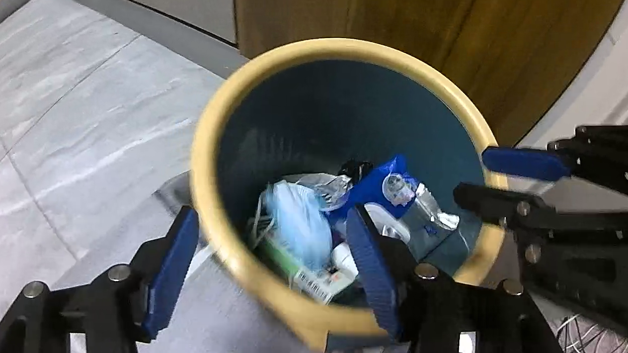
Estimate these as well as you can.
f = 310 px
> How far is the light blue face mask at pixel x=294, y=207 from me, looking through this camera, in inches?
Around 11 inches.
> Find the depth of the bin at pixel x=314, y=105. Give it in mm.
341 millimetres or so.
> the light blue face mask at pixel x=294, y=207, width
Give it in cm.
5 centimetres
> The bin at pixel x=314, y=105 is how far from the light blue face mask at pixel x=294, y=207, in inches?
Around 5 inches.
